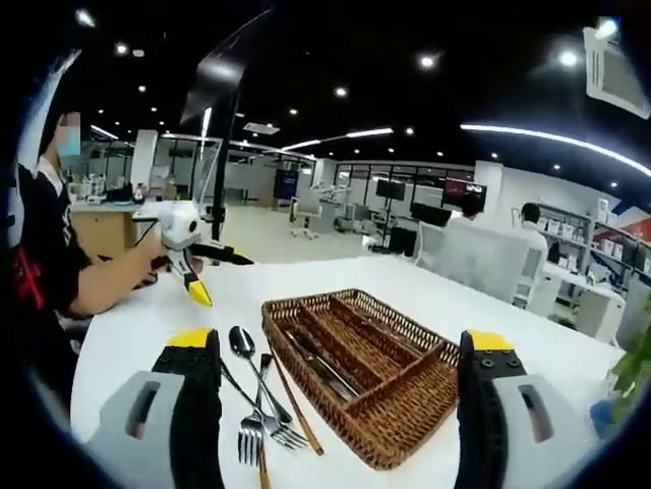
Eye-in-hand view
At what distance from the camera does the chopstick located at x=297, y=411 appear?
That's 0.209 meters.
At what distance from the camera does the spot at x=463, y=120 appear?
That's 3.006 meters.
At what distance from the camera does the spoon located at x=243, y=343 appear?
That's 0.299 meters.
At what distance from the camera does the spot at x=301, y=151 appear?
That's 5.618 meters.
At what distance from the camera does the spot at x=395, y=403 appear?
That's 0.231 meters.
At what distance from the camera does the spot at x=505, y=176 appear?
That's 3.556 meters.
